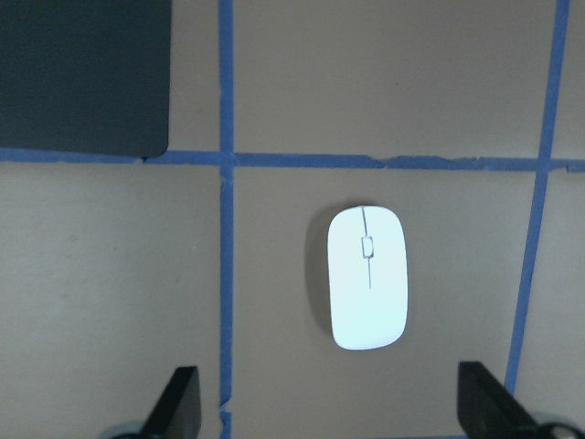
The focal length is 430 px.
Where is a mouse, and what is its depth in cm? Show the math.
Pixel: (366, 246)
Opposite edges: (363, 205), (372, 349)
Apparent span = √((372 - 363)² + (349 - 205)²) = 144 px
Real span ≈ 11.0 cm
Distance from the camera = focal length · real span / apparent span = 430 · 11.0 / 144 = 32.8 cm
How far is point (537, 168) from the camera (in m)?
0.323
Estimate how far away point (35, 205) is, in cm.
30.3
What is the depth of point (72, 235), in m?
0.310
